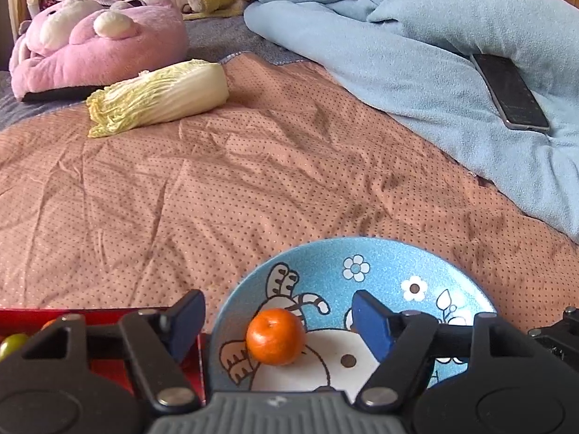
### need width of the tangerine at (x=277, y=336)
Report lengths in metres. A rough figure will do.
0.04 metres.

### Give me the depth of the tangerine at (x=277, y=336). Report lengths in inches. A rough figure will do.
8 inches.

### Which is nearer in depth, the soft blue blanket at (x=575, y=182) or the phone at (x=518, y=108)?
The soft blue blanket.

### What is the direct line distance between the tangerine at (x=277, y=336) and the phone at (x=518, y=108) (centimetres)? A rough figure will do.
42 centimetres.

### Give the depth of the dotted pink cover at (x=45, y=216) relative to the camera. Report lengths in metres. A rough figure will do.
0.32 metres.

